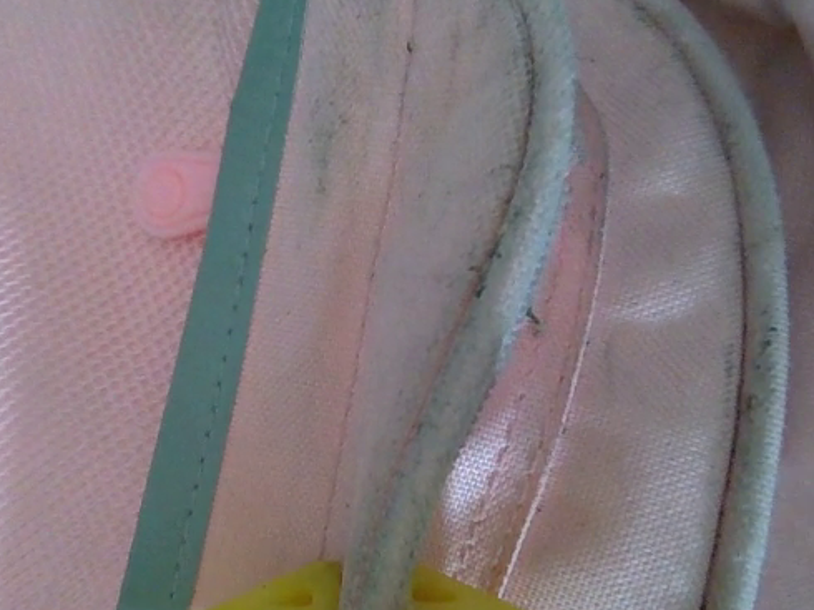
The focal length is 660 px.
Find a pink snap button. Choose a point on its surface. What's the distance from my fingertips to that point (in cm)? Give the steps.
Where the fingertips would meet: at (363, 601), depth ≈ 9.4 cm
Pink snap button: at (171, 193), depth ≈ 10.7 cm
Ahead = object depth - fingertip depth = 10.7 - 9.4 = 1.3 cm
Right of the fingertips ≈ -3.1 cm
Down from the fingertips ≈ -6.2 cm
Total distance = √(ahead² + right² + down²) = √(1.3² + (-3.1)² + (-6.2)²) = 7.1 cm
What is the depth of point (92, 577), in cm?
10.5
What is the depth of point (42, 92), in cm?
11.1
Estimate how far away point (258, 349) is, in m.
0.105
